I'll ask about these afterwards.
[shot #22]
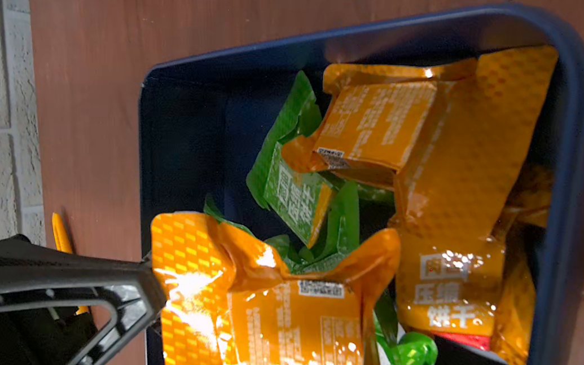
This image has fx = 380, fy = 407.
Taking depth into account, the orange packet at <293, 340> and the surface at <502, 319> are 6.5 cm apart.
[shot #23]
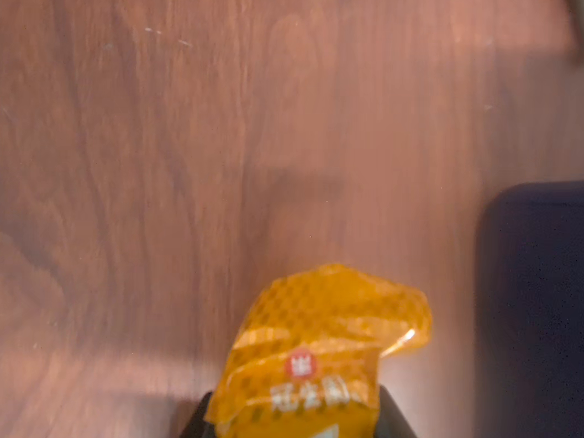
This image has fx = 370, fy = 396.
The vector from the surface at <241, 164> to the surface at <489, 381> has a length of 11.7 cm.
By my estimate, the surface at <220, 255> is 13.4 cm from the camera.
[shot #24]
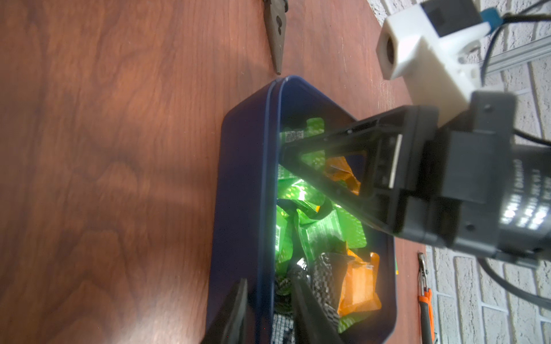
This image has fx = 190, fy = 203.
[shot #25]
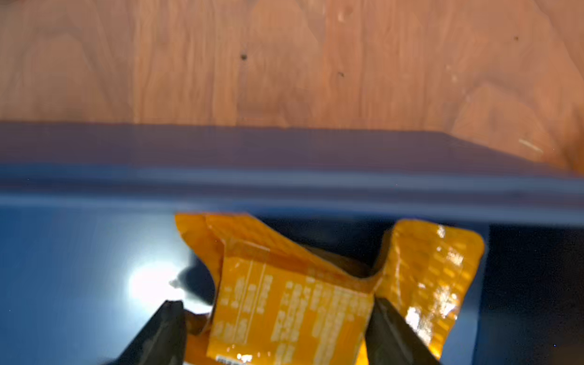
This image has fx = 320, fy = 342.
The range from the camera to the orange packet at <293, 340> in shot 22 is 11.5 cm.
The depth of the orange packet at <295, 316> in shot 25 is 8.4 cm.
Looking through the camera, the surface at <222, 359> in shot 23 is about 13.7 cm away.
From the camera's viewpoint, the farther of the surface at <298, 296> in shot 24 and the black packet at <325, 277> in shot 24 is the black packet at <325, 277> in shot 24.
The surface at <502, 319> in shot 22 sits 11.3 cm from the camera.
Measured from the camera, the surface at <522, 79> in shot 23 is 13.5 cm away.
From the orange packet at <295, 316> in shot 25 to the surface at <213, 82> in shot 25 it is 6.6 cm.
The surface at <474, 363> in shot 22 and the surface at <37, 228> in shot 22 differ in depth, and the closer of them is the surface at <474, 363> in shot 22.
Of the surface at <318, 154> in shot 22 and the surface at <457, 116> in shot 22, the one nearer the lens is the surface at <457, 116> in shot 22.
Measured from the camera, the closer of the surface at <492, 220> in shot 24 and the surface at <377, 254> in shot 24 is the surface at <492, 220> in shot 24.
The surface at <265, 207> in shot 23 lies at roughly 13.4 cm from the camera.
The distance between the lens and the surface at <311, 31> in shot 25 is 9.4 cm.
